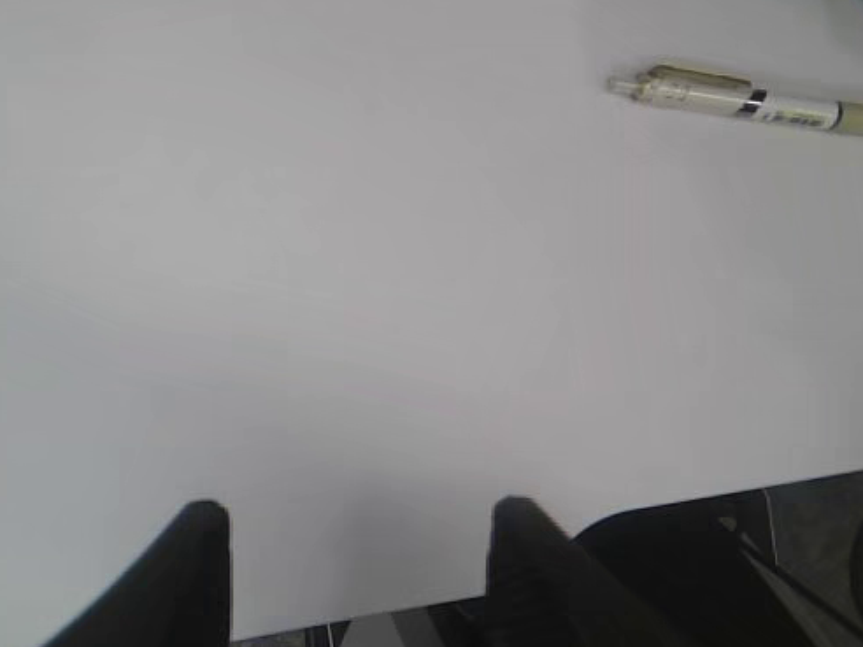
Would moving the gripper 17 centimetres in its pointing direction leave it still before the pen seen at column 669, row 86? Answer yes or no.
Yes.
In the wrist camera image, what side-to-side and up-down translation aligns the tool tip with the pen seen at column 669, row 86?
12.5 centimetres to the right, 4.1 centimetres up.
